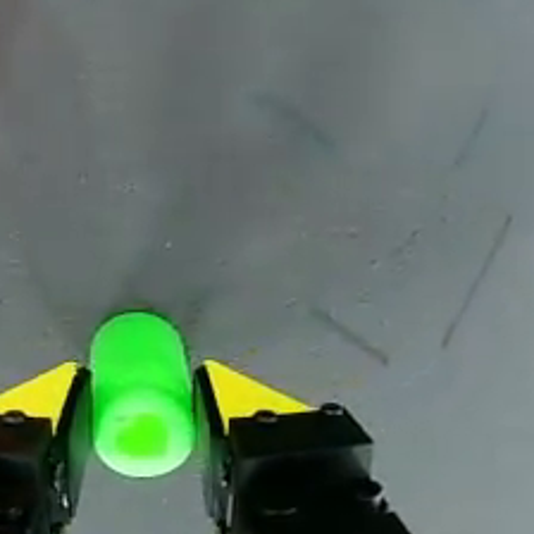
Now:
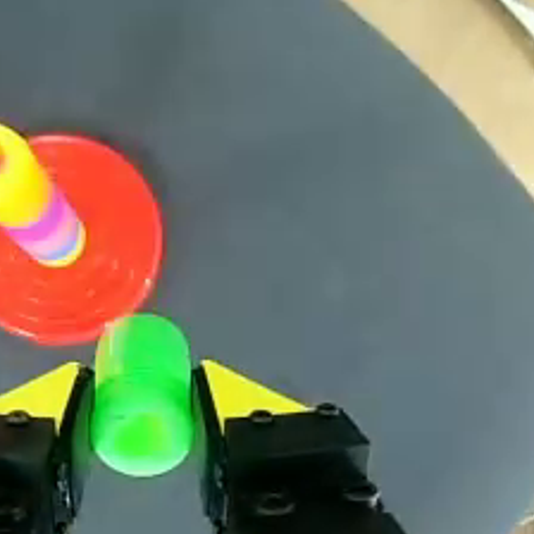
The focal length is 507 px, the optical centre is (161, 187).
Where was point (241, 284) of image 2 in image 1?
[161, 52]
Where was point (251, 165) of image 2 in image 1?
out of view
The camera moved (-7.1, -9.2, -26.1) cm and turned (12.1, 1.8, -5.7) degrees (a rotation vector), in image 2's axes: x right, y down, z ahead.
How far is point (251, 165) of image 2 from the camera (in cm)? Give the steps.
Same point in image 1: out of view, so can't triangulate
Depth by eye ≈ 44.2 cm
